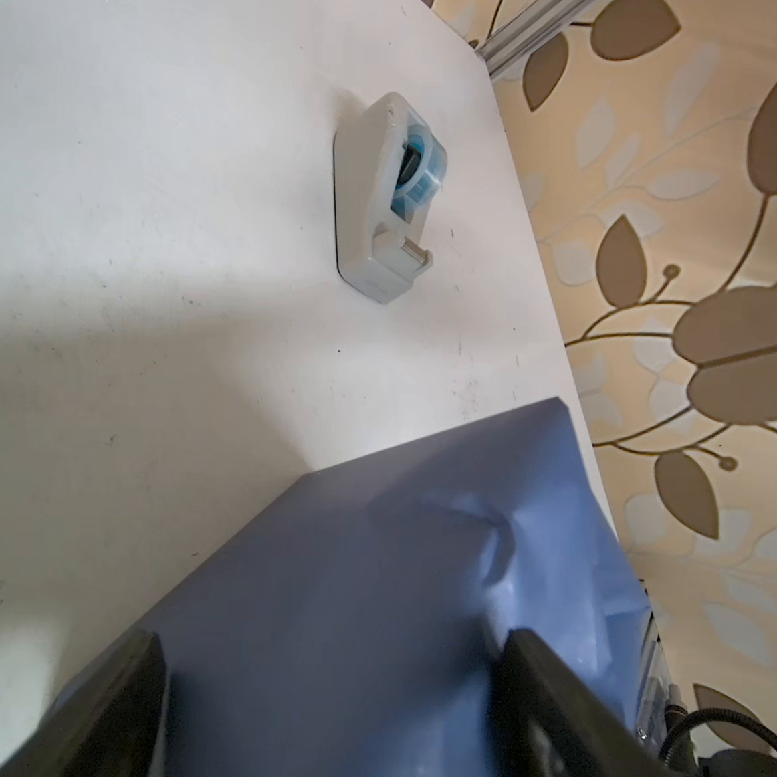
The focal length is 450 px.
what in-plane offset gets the end effector aligned with the grey-white tape dispenser in the wrist cam view
(Unit: centimeters)
Shift 3.4 cm to the right and 6.5 cm up.
What's the remaining forward stroke to the grey-white tape dispenser (centimeters)?
23.8 cm or so.
